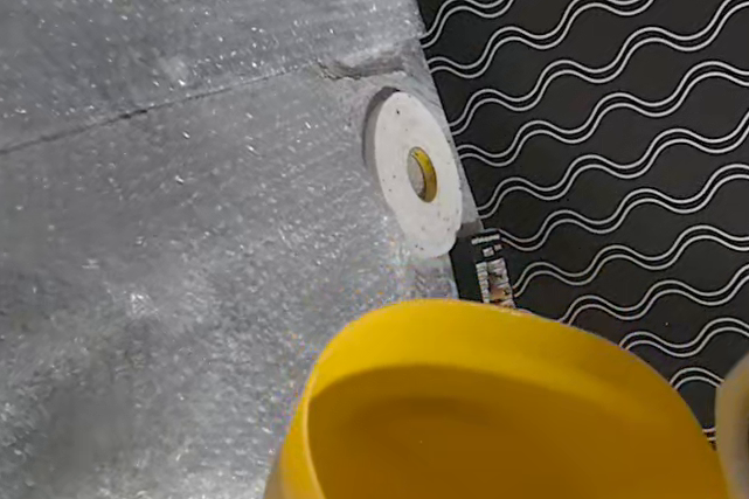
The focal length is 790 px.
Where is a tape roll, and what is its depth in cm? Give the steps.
Location: (403, 140)
Edges: (382, 92), (451, 246)
Apparent span = √((451 − 382)² + (246 − 92)²) = 169 px
True span ≈ 12.6 cm
Depth = focal length × true span / apparent span = 790 × 12.6 / 169 = 58.9 cm
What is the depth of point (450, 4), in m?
0.717
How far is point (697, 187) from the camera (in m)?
0.675
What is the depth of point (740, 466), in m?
0.160
